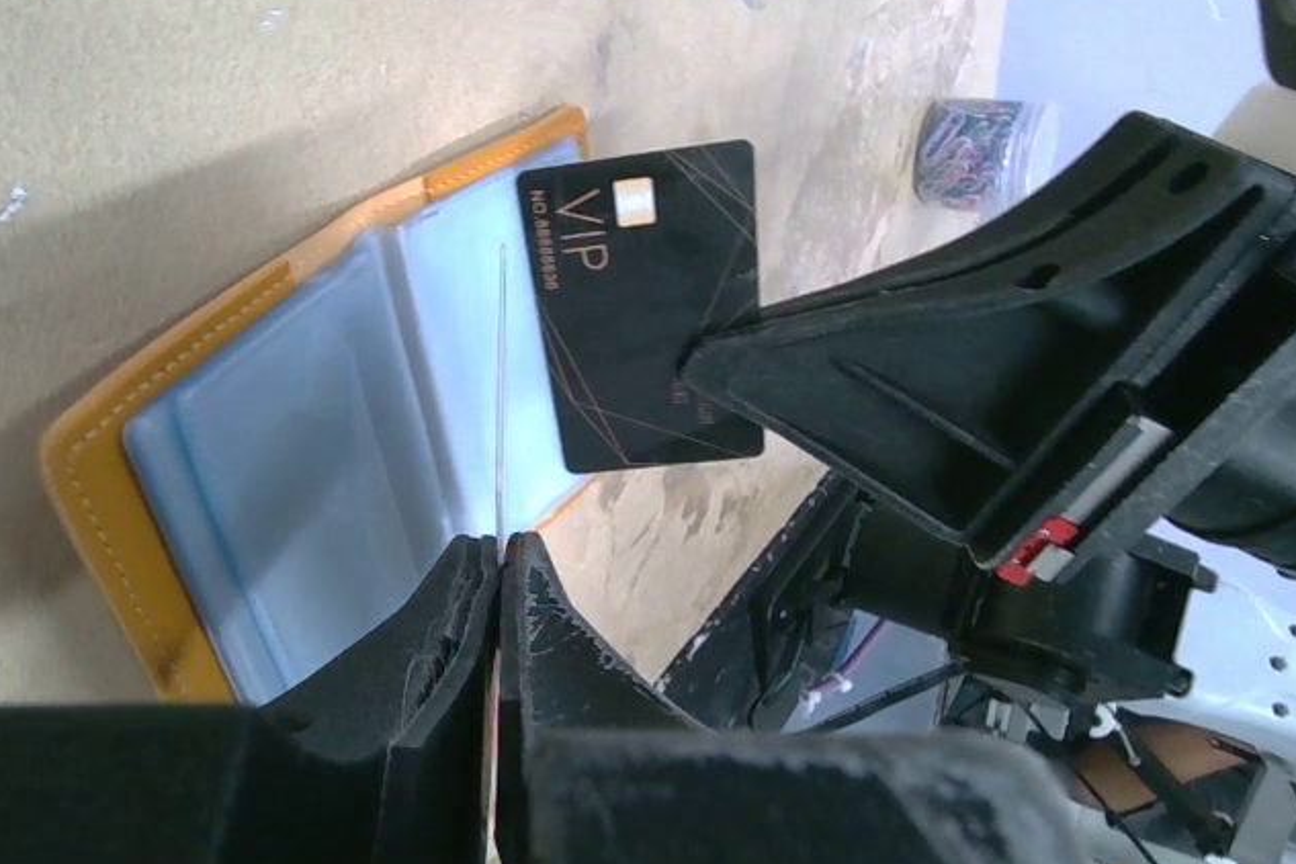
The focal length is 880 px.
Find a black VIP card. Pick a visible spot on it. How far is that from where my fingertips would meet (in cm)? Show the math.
Where the fingertips would meet: pixel (501, 555), depth ≈ 14.8 cm
Black VIP card: pixel (639, 222), depth ≈ 20.5 cm
Ahead = object depth - fingertip depth = 20.5 - 14.8 = 5.7 cm
Right of the fingertips ≈ 2.9 cm
Down from the fingertips ≈ -6.8 cm
Total distance = √(ahead² + right² + down²) = √(5.7² + 2.9² + (-6.8)²) = 9.3 cm
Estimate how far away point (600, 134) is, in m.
0.235
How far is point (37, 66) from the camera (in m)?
0.125
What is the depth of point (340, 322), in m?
0.169
